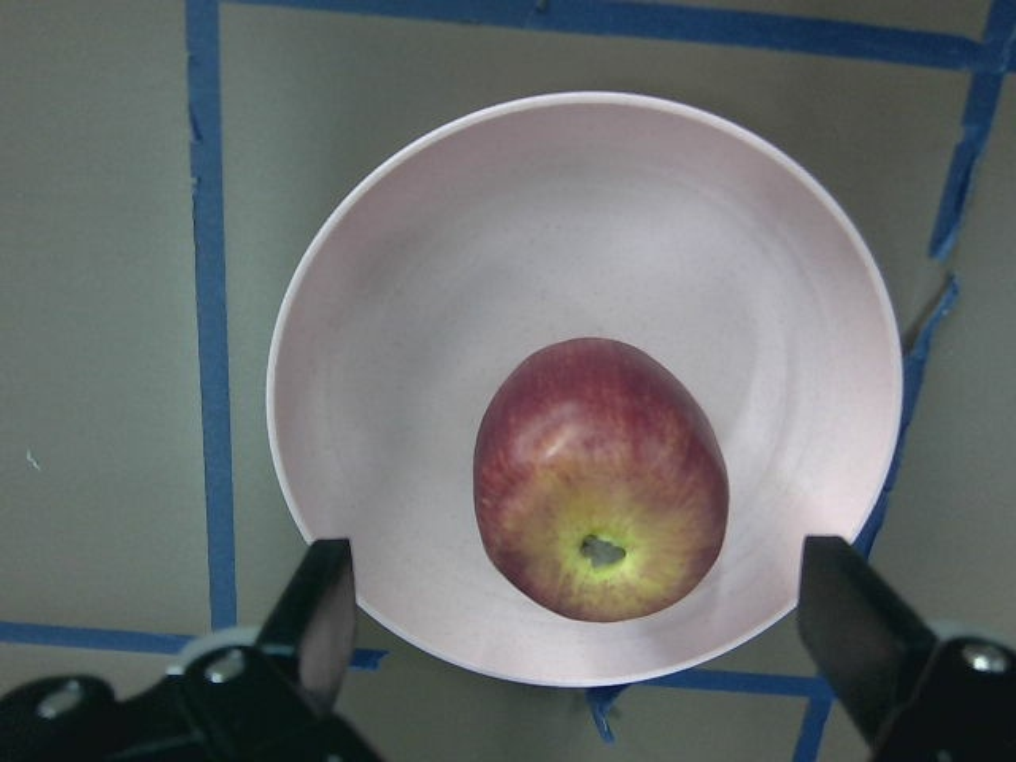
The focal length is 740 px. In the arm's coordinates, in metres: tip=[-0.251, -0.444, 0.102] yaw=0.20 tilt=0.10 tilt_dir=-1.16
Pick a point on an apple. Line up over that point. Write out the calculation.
Apple: at (600, 499)
Where the gripper would land: (566, 502)
Error right in the picture ≈ 0.008 m
Error up in the picture ≈ 0.001 m
Picture right, in the arm's axes = (cos(yaw), sin(yaw)) = (cos(0.20), sin(0.20)) = (0.980, 0.199)
Picture up, in the arm's axes = (-sin(yaw), cos(yaw)) = (-0.199, 0.980)
Move = error right · picture right + error up · picture up = 0.008 · (0.980, 0.199) + 0.001 · (-0.199, 0.980) = (0.008, 0.003) m
Target = tip + move = (-0.251, -0.444) + (0.008, 0.003) = (-0.243, -0.441) m
Length of the move = √(0.008² + 0.003²) = 0.009 m
Already lined up (within 0.02 m)? 0.009 < 0.02, so yes
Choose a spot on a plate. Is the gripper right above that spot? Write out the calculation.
Plate: at (554, 238)
Where the gripper would land: (566, 502)
Error right in the picture ≈ 0.000 m
Error up in the picture ≈ 0.057 m
Picture right, in the arm's axes = (cos(yaw), sin(yaw)) = (cos(0.20), sin(0.20)) = (0.980, 0.199)
Picture up, in the arm's axes = (-sin(yaw), cos(yaw)) = (-0.199, 0.980)
Move = error right · picture right + error up · picture up = 0.000 · (0.980, 0.199) + 0.057 · (-0.199, 0.980) = (-0.011, 0.056) m
Target = tip + move = (-0.251, -0.444) + (-0.011, 0.056) = (-0.262, -0.388) m
Length of the move = √((-0.011)² + 0.056²) = 0.057 m
Lined up (within 0.02 m)? 0.057 ≥ 0.02, so no
